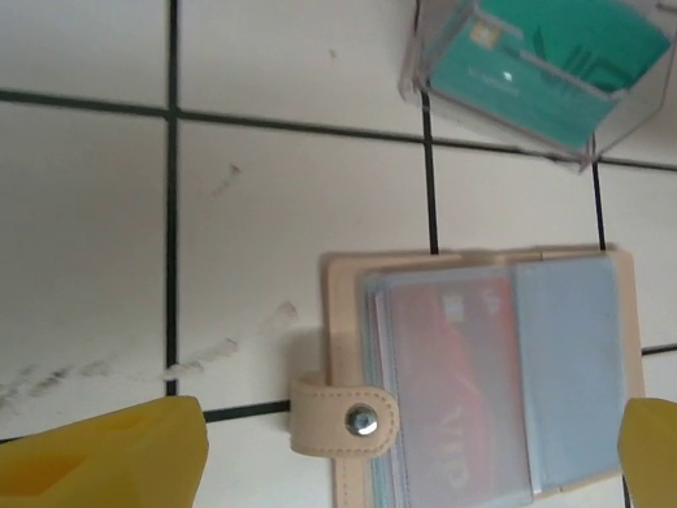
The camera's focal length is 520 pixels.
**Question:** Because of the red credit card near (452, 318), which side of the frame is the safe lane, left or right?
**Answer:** left

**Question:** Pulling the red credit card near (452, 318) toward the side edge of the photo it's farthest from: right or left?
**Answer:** left

